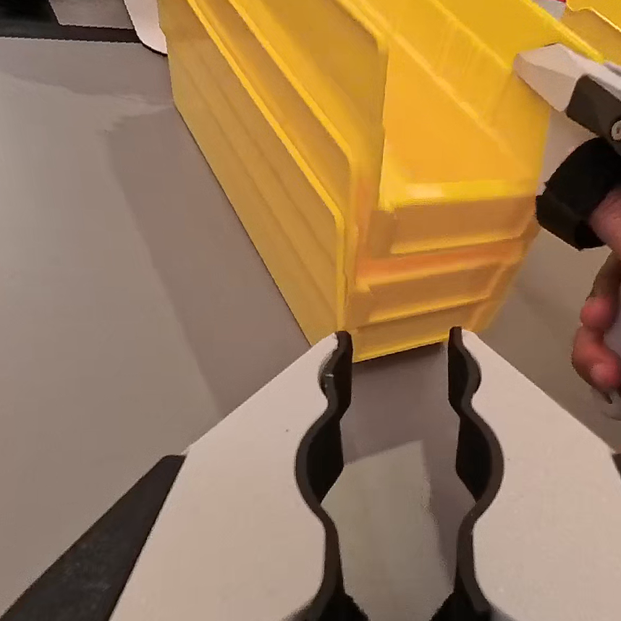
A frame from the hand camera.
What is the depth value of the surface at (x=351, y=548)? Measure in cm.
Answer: I'd say 24.2 cm.
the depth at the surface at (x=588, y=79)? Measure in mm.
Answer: It's about 203 mm away.
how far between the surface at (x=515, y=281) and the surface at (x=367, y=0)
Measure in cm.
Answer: It comes to 19.1 cm.
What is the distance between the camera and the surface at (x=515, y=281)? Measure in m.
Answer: Depth: 0.394 m.
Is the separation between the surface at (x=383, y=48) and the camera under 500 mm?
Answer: Yep
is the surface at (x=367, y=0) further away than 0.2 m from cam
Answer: Yep
